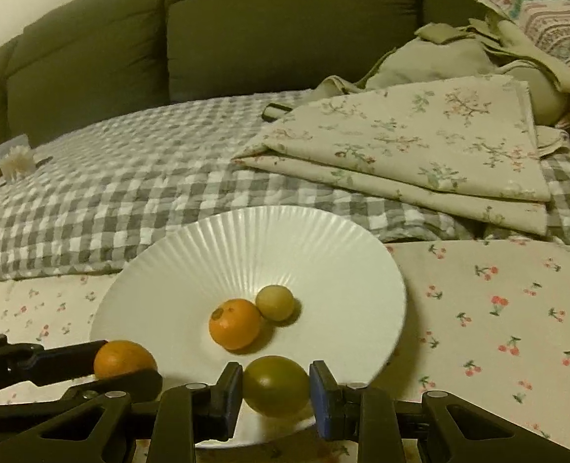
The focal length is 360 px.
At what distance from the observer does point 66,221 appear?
364mm

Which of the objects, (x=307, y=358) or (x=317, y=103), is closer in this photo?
(x=307, y=358)

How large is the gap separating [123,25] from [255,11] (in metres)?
0.348

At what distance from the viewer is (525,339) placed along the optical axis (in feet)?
0.628

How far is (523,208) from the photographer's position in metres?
0.266

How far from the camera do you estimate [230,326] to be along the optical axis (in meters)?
0.229

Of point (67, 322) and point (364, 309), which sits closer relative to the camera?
point (364, 309)

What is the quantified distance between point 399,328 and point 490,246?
125 millimetres

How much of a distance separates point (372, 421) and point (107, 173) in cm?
42.3

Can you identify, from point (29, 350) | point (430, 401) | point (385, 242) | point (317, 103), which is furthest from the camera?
point (317, 103)

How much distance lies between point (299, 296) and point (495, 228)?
177 mm

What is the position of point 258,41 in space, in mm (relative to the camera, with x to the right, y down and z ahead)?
(-53, -401, 702)

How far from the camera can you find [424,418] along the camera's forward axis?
3.08 inches

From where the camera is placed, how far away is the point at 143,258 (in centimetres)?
28.7

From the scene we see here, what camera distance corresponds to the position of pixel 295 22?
67.4 centimetres

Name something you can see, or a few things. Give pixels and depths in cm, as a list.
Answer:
- cherry-print cloth (523, 315): 20.6 cm
- green fruit (275, 384): 12.5 cm

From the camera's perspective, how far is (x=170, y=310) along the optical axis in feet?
0.863

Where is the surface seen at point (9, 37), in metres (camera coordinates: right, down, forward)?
(-0.977, -0.755, 0.924)
